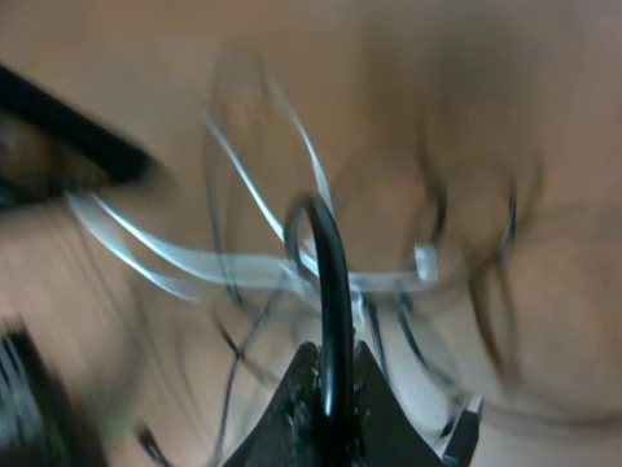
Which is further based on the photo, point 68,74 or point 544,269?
point 68,74

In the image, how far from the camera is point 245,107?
1.598ft

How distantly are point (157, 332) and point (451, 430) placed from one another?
0.312 meters

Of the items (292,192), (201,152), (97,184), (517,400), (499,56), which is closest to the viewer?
(97,184)

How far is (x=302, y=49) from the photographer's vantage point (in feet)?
1.539

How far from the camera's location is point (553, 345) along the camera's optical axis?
28.2cm

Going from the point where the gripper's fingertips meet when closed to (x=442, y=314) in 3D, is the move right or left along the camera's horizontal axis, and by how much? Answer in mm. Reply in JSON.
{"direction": "right", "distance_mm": 99}

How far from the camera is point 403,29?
412 mm

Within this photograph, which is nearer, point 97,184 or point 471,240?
point 97,184

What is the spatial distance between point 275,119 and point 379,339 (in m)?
0.258

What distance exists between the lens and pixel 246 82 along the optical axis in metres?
0.497

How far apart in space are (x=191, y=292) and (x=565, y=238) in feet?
1.157

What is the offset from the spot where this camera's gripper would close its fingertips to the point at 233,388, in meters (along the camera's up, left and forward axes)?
(-0.110, 0.075, 0.299)

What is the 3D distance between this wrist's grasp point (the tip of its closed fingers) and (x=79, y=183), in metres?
0.123

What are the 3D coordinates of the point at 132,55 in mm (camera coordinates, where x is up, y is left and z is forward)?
(266, 264, 630)

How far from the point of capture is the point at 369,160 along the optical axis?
1.282 feet

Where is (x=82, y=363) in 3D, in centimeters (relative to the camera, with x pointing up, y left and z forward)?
(-15.3, 26.8, 50.1)

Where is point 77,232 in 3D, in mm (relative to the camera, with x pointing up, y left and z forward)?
(1, 314, 574)

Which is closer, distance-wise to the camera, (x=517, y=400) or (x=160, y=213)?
(x=517, y=400)

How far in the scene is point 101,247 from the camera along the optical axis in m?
0.542

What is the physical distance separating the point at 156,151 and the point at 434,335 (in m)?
0.410

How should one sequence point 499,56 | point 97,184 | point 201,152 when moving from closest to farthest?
point 97,184, point 499,56, point 201,152

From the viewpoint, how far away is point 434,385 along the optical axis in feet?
1.021

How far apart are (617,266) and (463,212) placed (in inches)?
4.38

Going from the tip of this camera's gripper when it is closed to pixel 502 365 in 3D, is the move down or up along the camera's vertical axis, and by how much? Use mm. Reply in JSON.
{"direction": "down", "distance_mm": 59}

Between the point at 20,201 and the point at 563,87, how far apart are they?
365mm

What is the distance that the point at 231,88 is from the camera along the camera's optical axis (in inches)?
19.98
